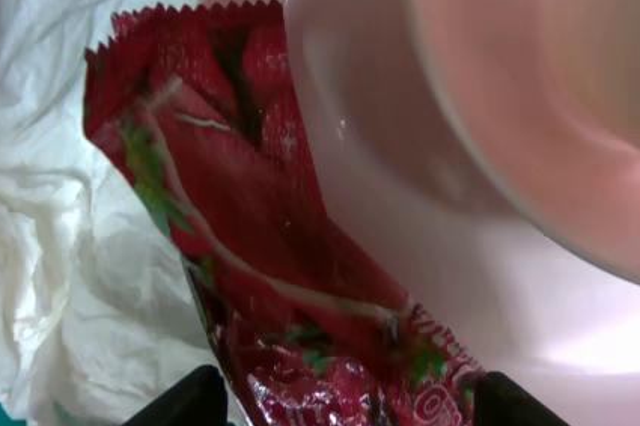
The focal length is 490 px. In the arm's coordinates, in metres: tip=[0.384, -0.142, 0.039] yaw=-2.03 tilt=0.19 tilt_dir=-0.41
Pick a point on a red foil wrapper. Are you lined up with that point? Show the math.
Red foil wrapper: pixel (353, 374)
Spot straight below the gripper: (348, 392)
Offset right in the image ≈ 0.001 m
Offset up in the image ≈ 0.006 m
Image right, in the arm's axes = (cos(yaw), sin(yaw)) = (cos(-2.03), sin(-2.03)) = (-0.443, -0.896)
Image up, in the arm's axes = (-sin(yaw), cos(yaw)) = (0.896, -0.443)
Move = offset right * image right + offset up * image up = 0.001 * (-0.443, -0.896) + 0.006 * (0.896, -0.443) = (0.005, -0.004) m
Goal = tip + move = (0.384, -0.142) + (0.005, -0.004) = (0.389, -0.146) m
Distance to move = sqrt(0.005^2 + (-0.004)^2) = 0.006 m
Lined up (within 0.02 m)? 0.006 < 0.02, so yes
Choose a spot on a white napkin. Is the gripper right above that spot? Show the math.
White napkin: pixel (8, 213)
Spot straight below the gripper: (348, 392)
Offset right in the image ≈ -0.075 m
Offset up in the image ≈ 0.031 m
Image right, in the arm's axes = (cos(yaw), sin(yaw)) = (cos(-2.03), sin(-2.03)) = (-0.443, -0.896)
Image up, in the arm's axes = (-sin(yaw), cos(yaw)) = (0.896, -0.443)
Move = offset right * image right + offset up * image up = -0.075 * (-0.443, -0.896) + 0.031 * (0.896, -0.443) = (0.061, 0.053) m
Goal = tip + move = (0.384, -0.142) + (0.061, 0.053) = (0.445, -0.089) m
Distance to move = sqrt(0.061^2 + 0.053^2) = 0.081 m
Lined up (within 0.02 m)? 0.081 >= 0.02, so no
